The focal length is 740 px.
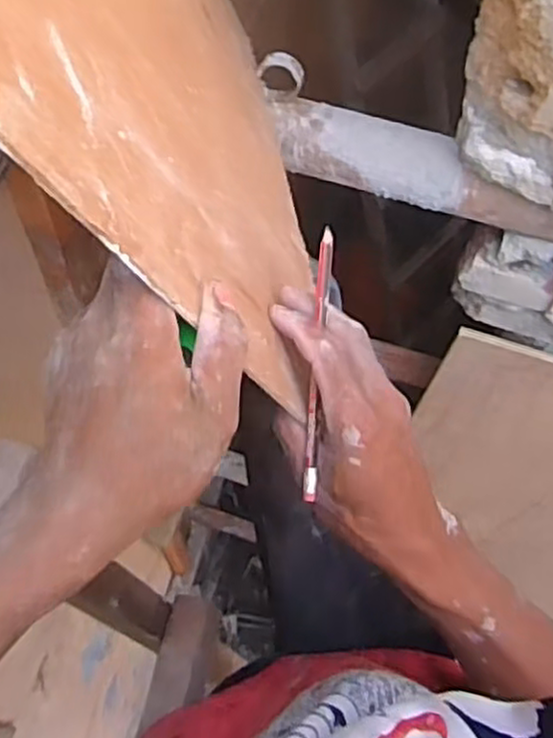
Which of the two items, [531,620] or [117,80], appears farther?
[531,620]

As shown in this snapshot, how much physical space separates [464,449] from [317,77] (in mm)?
1209

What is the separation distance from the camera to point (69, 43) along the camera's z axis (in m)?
0.30

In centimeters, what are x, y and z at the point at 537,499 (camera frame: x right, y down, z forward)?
(41.6, 20.7, 118.7)

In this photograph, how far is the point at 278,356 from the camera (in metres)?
0.42

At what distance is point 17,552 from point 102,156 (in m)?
0.17

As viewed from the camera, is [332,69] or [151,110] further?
[332,69]

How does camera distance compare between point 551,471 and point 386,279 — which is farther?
point 386,279

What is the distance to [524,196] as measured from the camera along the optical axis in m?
0.69

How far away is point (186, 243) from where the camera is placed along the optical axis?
35.0cm

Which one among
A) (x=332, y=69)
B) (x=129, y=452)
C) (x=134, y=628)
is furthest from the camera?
(x=332, y=69)

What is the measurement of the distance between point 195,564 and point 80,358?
2.16 metres

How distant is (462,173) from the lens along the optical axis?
699 millimetres

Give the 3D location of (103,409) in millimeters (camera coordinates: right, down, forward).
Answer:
(-72, 17, 315)

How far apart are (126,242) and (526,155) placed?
0.51 m

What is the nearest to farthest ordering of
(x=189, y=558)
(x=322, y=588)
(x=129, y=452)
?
(x=129, y=452), (x=322, y=588), (x=189, y=558)

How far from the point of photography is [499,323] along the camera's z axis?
0.85m

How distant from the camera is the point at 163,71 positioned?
16.01 inches

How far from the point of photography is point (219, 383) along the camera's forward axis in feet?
1.06

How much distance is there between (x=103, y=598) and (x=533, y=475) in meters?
0.73

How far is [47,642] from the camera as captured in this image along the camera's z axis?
135.5 centimetres

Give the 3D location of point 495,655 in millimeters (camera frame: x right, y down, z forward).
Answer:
(126, 163, 432)

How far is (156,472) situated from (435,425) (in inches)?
32.48
